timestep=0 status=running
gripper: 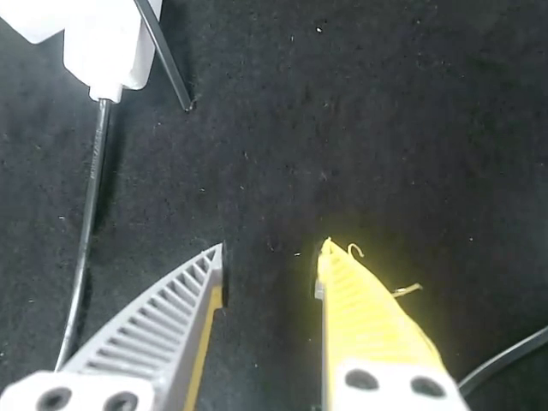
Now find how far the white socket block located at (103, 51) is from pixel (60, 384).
About 11.8 cm, straight-line.
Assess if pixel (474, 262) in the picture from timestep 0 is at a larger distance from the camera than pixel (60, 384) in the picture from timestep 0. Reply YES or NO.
YES
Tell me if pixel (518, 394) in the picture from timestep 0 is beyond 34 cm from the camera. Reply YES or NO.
NO
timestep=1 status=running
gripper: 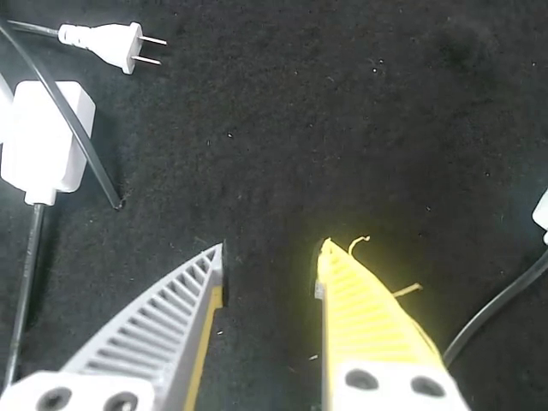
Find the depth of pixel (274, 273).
Somewhere near 17.1 cm.
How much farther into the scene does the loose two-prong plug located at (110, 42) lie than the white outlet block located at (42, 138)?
by 2.6 cm
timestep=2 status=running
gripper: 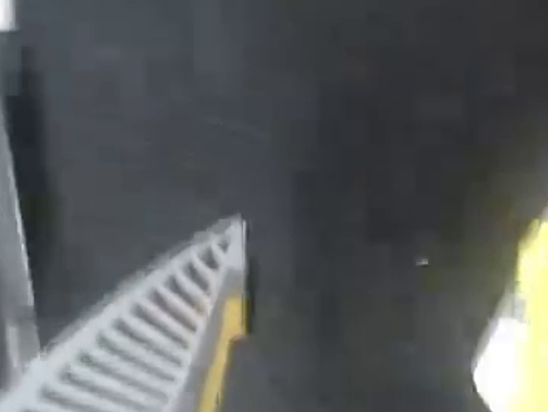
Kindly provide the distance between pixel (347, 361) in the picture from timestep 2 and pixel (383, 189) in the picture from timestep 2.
They're about 3.6 cm apart.
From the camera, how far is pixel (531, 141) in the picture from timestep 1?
19.3 cm, roughly.
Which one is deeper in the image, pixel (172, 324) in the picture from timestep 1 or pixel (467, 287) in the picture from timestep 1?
My answer is pixel (467, 287) in the picture from timestep 1.
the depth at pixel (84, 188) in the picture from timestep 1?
Depth: 18.1 cm.
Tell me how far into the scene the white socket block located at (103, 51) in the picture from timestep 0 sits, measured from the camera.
The depth is 14.5 cm.
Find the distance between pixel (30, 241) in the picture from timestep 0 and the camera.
Maybe 15.5 cm.
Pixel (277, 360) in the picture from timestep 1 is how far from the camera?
Estimated at 15.9 cm.
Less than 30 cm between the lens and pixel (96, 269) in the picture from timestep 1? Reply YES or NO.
YES
